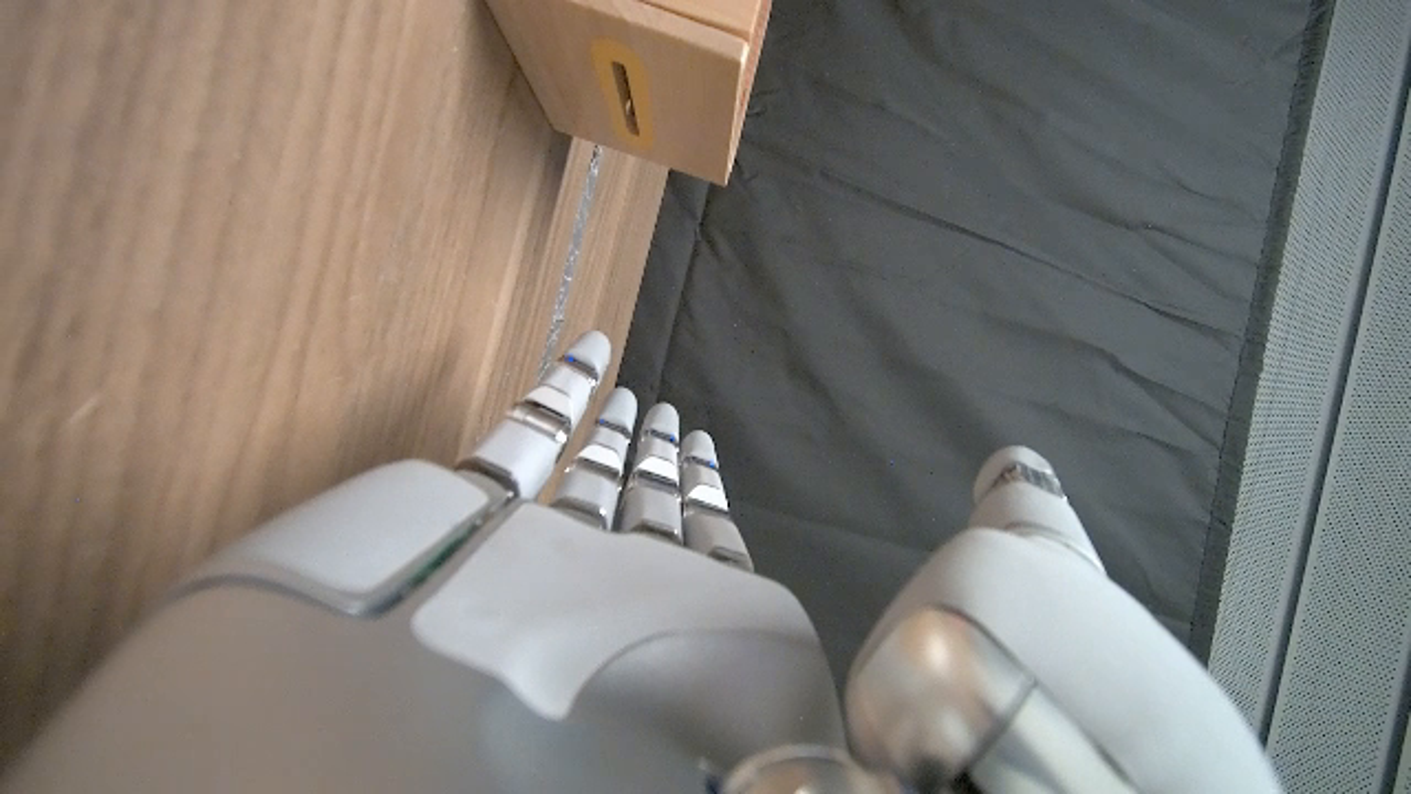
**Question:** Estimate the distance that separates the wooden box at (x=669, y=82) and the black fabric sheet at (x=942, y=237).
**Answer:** around 56.0 cm

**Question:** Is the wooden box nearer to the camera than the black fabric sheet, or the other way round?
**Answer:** the wooden box

